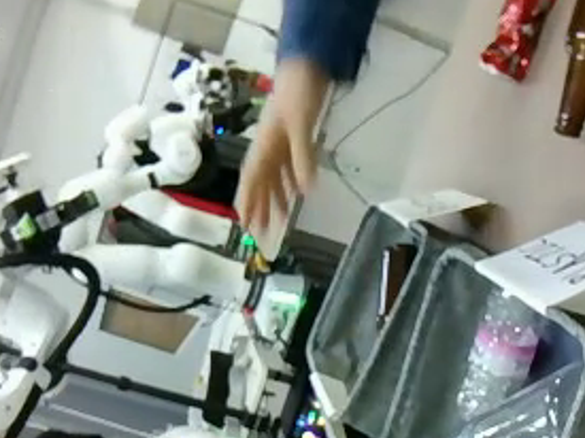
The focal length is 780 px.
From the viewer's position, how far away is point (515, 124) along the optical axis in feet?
2.67

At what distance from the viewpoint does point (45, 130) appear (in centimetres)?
504.3

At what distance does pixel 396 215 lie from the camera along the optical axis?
0.75 meters

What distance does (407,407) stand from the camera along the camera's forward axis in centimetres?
64.2

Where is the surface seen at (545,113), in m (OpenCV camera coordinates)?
(0.254, -0.110, 0.755)

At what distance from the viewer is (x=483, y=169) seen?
0.88m

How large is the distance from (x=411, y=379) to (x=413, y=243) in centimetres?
16.1

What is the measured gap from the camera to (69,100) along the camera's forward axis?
16.442 ft

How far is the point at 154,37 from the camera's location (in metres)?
4.93

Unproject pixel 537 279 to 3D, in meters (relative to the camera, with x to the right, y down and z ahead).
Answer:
(0.159, 0.038, 0.489)

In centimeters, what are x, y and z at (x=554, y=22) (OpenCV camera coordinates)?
(27.0, -21.0, 76.7)

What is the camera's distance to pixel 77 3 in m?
4.92

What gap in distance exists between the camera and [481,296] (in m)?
0.64
